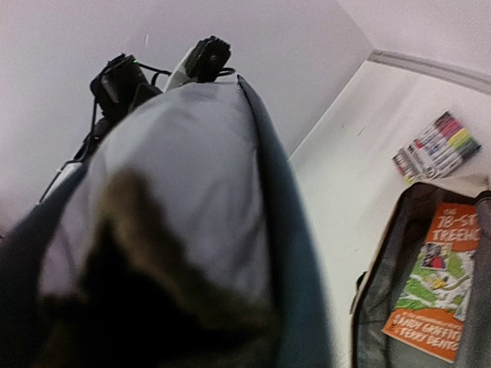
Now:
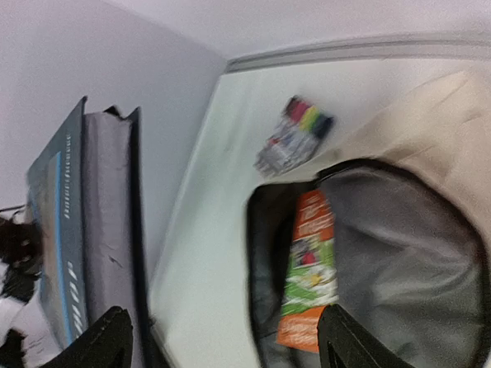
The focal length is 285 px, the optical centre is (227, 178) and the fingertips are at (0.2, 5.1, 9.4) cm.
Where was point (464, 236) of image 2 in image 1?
out of view
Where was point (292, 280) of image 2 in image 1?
[416, 277]
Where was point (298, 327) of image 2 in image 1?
[410, 322]
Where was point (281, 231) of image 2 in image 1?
[407, 228]
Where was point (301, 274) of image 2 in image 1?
[426, 274]
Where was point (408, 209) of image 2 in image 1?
out of view
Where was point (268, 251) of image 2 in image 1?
[400, 243]
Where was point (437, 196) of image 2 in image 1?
out of view
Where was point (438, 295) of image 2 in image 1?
out of view
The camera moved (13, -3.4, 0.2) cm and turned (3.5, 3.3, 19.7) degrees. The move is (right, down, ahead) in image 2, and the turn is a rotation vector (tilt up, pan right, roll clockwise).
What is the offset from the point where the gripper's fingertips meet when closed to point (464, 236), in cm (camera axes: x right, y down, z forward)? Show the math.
Same point in image 1: out of view, so can't triangulate
Depth ~ 16.4 cm
Right of the camera ~ 18.3 cm
Down from the camera ~ 4.5 cm
From the fingertips = (right, down, depth) - fingertips = (18.3, 4.5, 16.4) - (0.2, 5.1, 9.4) = (18.1, -0.6, 7.0) cm
Between the fingers? no
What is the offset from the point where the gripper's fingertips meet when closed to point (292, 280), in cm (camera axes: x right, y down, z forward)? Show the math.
Same point in image 1: (416, 277)
Lens distortion: too large to triangulate
Depth ~ 32.9 cm
Right of the camera ~ 8.0 cm
Down from the camera ~ 12.5 cm
From the fingertips = (right, down, depth) - fingertips = (8.0, 12.5, 32.9) - (0.2, 5.1, 9.4) = (7.8, 7.4, 23.5) cm
Between the fingers? no
